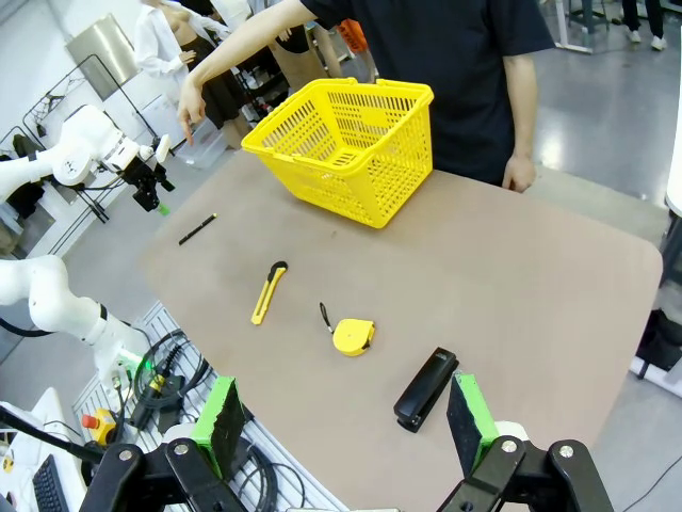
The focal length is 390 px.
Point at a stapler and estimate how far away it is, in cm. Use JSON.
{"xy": [425, 387], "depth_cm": 47.7}
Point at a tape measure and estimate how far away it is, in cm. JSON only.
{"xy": [351, 336], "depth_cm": 59.5}
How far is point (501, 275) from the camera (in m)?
0.582
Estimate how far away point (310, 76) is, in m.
2.111
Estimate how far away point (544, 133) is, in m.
2.053
